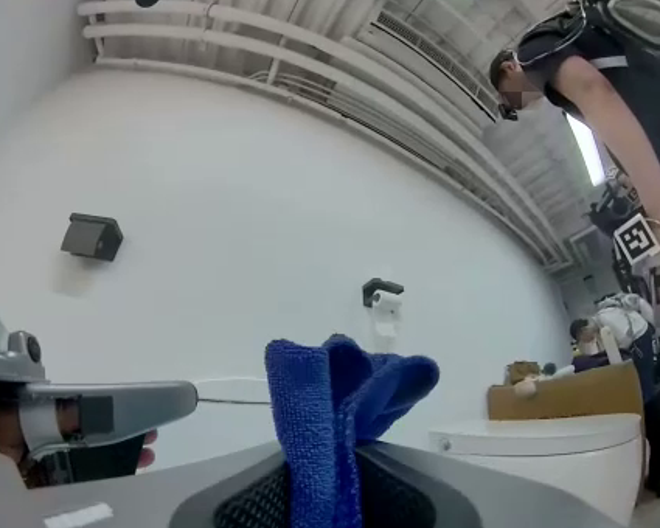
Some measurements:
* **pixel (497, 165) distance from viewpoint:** 192.6 cm
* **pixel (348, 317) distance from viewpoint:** 92.5 cm
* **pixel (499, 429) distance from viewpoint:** 59.7 cm
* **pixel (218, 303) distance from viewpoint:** 72.9 cm
